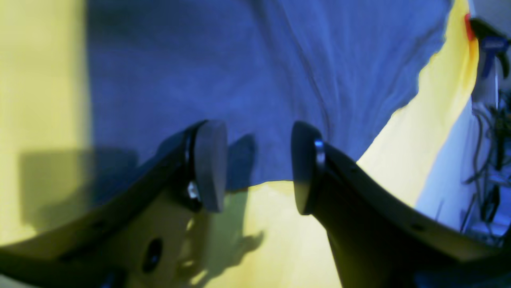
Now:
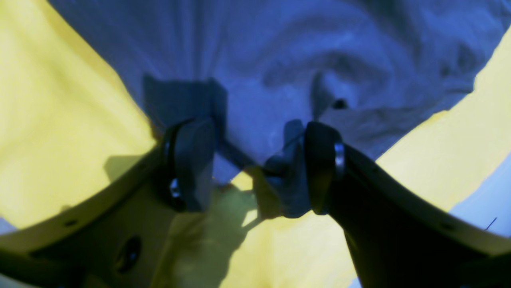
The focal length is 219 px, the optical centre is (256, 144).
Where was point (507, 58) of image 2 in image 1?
[416, 108]
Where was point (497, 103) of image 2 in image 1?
[419, 133]
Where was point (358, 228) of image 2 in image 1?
on the gripper
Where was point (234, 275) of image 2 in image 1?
out of view
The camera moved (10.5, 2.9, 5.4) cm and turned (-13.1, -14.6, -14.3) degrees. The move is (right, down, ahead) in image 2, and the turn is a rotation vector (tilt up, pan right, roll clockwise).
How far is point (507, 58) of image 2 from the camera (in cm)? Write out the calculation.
Same point in image 1: (416, 108)
Lens distortion: too large to triangulate
Depth ≈ 18.6 cm
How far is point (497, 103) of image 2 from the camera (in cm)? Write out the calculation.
Same point in image 1: (419, 133)
Lens distortion: too large to triangulate
Depth ≈ 21.1 cm
